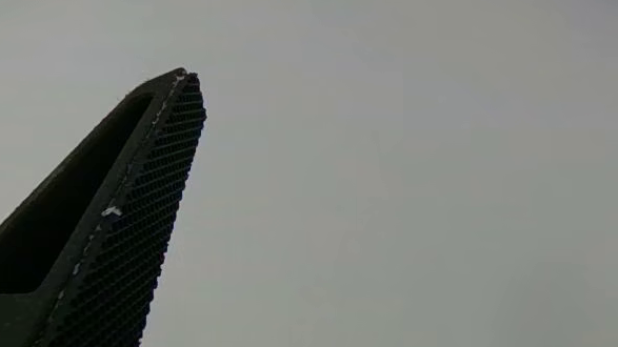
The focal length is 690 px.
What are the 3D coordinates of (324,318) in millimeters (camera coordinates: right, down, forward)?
(7, 51, 253)

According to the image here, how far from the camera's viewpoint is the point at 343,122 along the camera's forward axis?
1.089 ft

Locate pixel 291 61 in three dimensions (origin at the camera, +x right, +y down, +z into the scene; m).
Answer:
(-0.009, -0.060, 0.370)

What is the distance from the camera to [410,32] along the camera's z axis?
1.273 ft

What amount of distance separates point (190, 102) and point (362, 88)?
227mm

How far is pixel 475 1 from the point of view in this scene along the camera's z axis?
16.16 inches

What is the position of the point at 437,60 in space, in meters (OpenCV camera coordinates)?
(0.071, -0.062, 0.366)

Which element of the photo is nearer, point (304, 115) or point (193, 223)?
point (193, 223)

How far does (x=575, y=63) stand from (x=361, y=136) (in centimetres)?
13.5

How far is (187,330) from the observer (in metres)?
0.253

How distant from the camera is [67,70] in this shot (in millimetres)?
369

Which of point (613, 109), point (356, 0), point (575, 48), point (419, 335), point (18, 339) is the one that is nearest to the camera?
point (18, 339)

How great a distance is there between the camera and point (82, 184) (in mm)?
106

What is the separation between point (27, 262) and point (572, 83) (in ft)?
1.028

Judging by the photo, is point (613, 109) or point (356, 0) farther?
point (356, 0)

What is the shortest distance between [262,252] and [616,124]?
18.5 cm

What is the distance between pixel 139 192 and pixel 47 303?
0.082 feet

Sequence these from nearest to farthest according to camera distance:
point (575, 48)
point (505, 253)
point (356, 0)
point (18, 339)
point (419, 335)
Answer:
1. point (18, 339)
2. point (419, 335)
3. point (505, 253)
4. point (575, 48)
5. point (356, 0)

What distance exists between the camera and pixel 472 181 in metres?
0.300

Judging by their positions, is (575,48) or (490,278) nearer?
(490,278)

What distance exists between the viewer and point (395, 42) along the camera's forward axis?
37.9 cm

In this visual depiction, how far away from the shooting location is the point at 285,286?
26.4 cm

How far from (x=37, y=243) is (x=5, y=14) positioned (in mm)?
354
